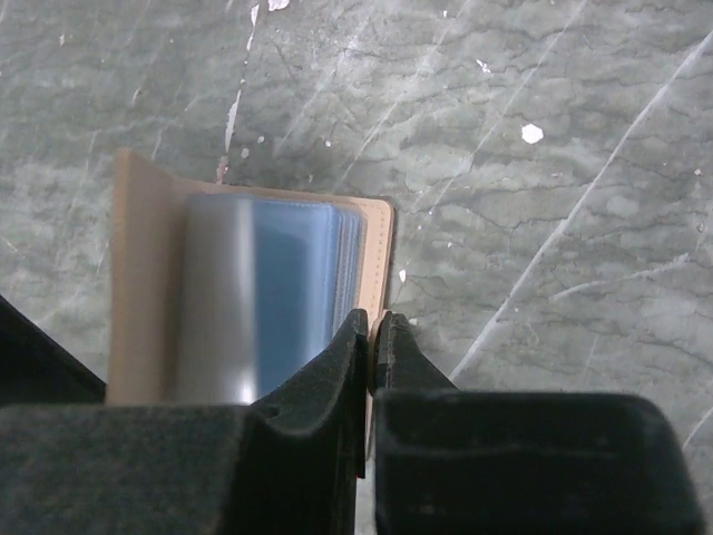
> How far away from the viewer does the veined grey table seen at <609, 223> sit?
15.8 centimetres
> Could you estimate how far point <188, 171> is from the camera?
21.0 centimetres
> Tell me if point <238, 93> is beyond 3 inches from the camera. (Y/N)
Y
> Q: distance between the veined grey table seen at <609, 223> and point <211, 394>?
16.2 centimetres
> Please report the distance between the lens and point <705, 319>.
15.0 centimetres
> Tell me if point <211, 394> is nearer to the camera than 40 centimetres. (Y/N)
Y
